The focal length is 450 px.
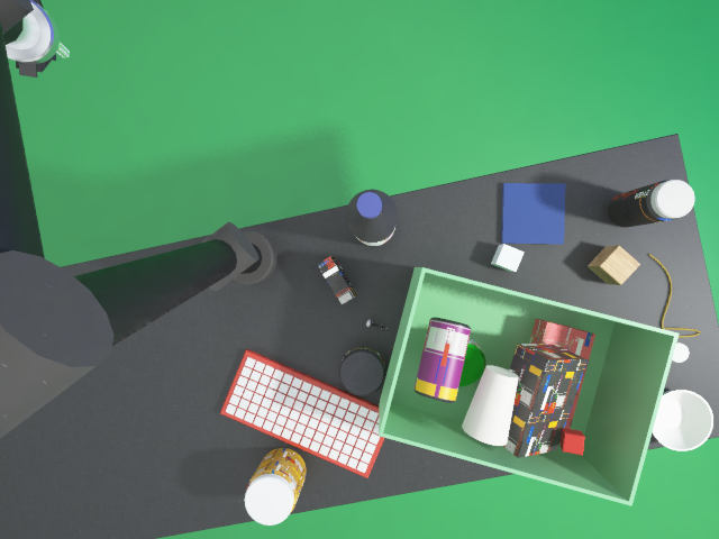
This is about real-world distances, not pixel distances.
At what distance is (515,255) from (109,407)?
81.3 cm

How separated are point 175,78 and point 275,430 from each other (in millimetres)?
1536

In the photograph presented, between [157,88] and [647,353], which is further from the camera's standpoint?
[157,88]

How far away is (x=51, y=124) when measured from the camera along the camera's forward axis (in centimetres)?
182.1

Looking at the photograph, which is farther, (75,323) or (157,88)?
(157,88)

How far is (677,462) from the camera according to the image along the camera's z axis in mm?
1701

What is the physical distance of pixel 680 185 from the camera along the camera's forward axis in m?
0.673

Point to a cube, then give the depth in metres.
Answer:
[507,257], 0.794 metres

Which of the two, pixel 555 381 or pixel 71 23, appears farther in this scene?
pixel 71 23

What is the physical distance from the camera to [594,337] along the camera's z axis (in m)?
0.820

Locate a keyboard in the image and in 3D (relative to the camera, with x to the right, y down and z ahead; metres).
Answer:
[305, 412], at (-0.101, 0.265, 0.835)

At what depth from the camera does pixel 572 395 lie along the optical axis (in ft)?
2.354

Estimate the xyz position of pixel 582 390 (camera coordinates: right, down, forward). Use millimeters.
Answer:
(406, 220, 822)

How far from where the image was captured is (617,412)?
2.430 ft

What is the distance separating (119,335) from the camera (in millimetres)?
319

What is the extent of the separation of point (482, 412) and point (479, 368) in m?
0.098

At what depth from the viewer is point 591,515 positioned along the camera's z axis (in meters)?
1.719

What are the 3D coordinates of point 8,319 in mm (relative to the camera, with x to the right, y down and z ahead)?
(-158, 23, 204)

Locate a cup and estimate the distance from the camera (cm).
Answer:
(492, 407), 66.9 cm

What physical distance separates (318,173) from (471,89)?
669 mm
